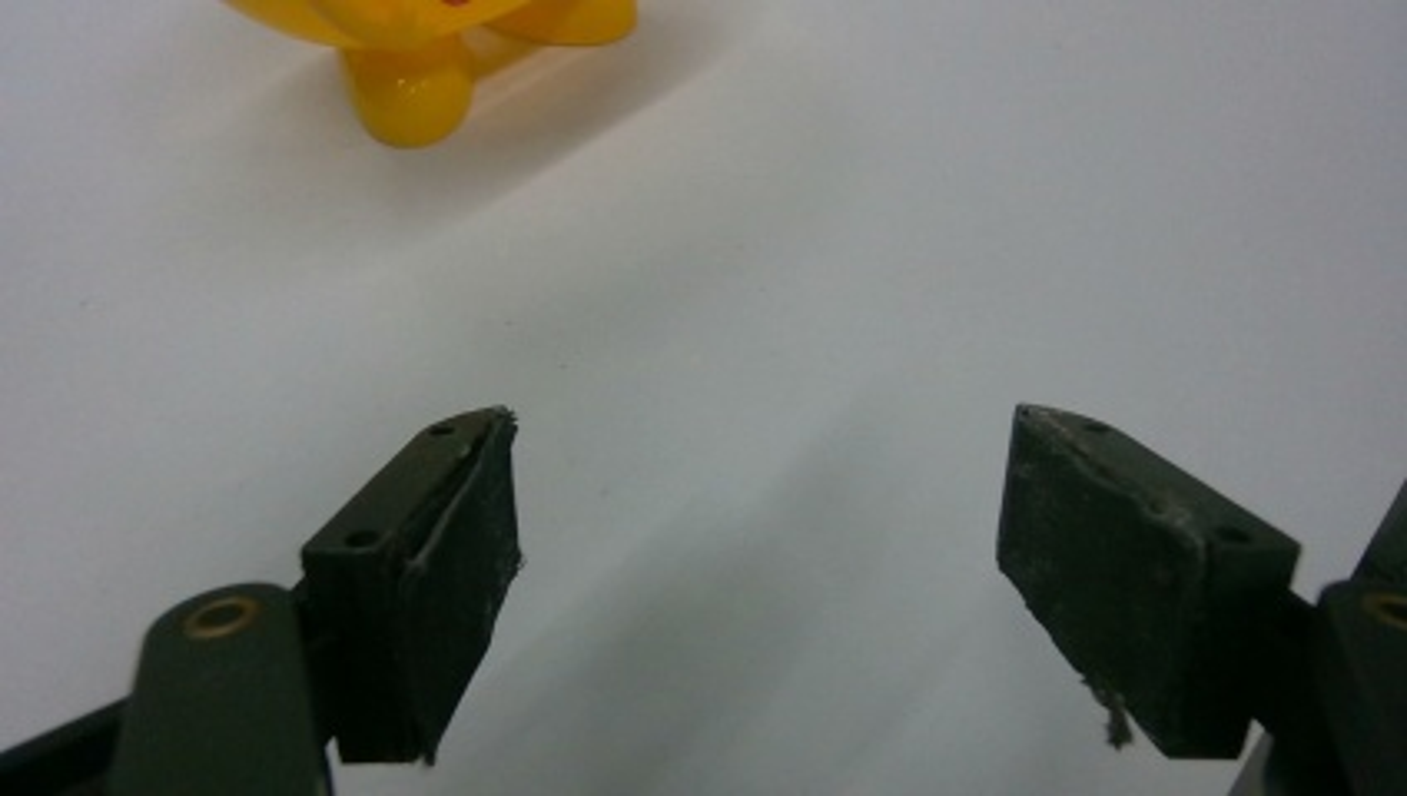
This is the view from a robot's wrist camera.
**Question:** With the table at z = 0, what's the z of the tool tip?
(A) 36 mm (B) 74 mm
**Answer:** (A)

